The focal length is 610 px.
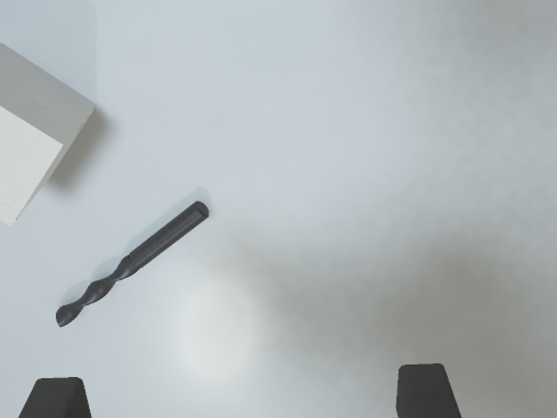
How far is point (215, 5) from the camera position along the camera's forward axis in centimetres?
18.4

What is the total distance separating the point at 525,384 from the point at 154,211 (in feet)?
0.564

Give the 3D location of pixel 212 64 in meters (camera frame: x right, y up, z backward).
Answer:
(-0.021, 0.046, -0.193)

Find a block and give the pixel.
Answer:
[6, 130]

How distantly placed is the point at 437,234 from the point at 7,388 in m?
0.190

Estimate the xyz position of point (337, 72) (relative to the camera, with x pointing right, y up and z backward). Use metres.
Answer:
(0.019, 0.044, -0.193)

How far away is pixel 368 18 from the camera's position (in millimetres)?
185

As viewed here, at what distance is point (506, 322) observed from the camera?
241mm

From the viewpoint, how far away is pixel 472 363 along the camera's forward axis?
252 mm

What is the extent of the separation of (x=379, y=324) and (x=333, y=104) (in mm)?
95

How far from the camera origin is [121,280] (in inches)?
9.23

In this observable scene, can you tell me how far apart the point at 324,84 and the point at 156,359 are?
5.27 inches

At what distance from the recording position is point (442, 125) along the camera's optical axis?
0.201 metres

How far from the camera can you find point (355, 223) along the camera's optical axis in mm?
220

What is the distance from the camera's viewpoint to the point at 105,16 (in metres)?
0.186
